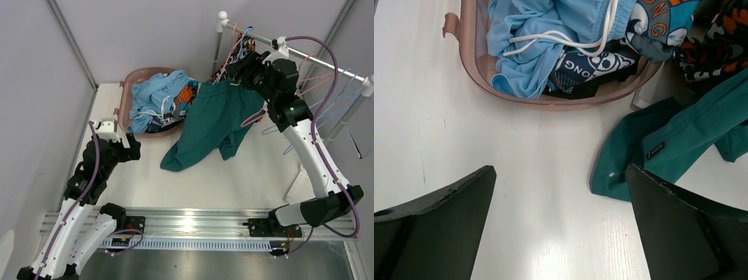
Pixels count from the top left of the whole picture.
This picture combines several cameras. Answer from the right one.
Q1. In image terms, is the teal shorts seen at (649, 154) left of the end effector? (yes/no)
A1. no

Q2. find the forward offset of the teal shorts seen at (649, 154) from the fingertips along the gripper's axis
A2. Something like 12.6 cm.

